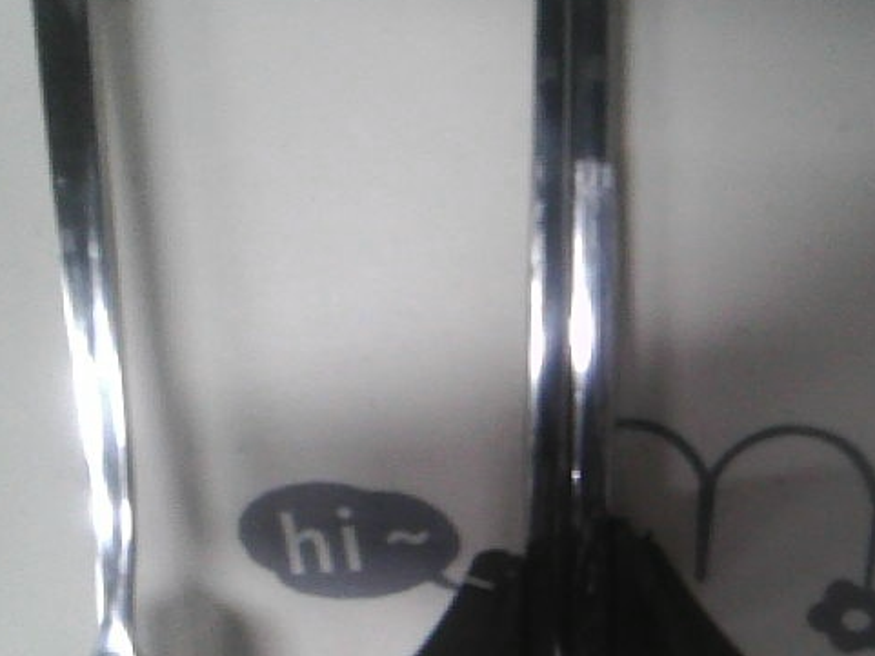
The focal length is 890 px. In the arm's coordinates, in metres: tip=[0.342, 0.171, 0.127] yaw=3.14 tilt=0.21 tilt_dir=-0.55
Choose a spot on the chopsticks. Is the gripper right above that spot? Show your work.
Chopsticks: pixel (572, 231)
Where the gripper would land: (586, 597)
Gap right in the image: about -0.001 m
Gap up in the image: about 0.049 m
Image right, in the arm's axes = (cos(yaw), sin(yaw)) = (cos(3.14), sin(3.14)) = (-1.000, 0.002)
Image up, in the arm's axes = (-sin(yaw), cos(yaw)) = (-0.002, -1.000)
Move = gap right * image right + gap up * image up = -0.001 * (-1.000, 0.002) + 0.049 * (-0.002, -1.000) = (0.001, -0.049) m
New position = tip + move = (0.342, 0.171) + (0.001, -0.049) = (0.343, 0.122) m
Length of the move = sqrt(0.001^2 + (-0.049)^2) = 0.049 m
Lined up (within 0.02 m)? 0.049 >= 0.02, so no
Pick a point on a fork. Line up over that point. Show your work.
Fork: pixel (80, 322)
Where the gripper would land: (586, 597)
Gap right in the image: about -0.067 m
Gap up in the image: about 0.038 m
Image right, in the arm's axes = (cos(yaw), sin(yaw)) = (cos(3.14), sin(3.14)) = (-1.000, 0.002)
Image up, in the arm's axes = (-sin(yaw), cos(yaw)) = (-0.002, -1.000)
Move = gap right * image right + gap up * image up = -0.067 * (-1.000, 0.002) + 0.038 * (-0.002, -1.000) = (0.067, -0.038) m
New position = tip + move = (0.342, 0.171) + (0.067, -0.038) = (0.409, 0.133) m
Length of the move = sqrt(0.067^2 + (-0.038)^2) = 0.077 m
Lined up before moving (within 0.02 m)? 0.077 >= 0.02, so no
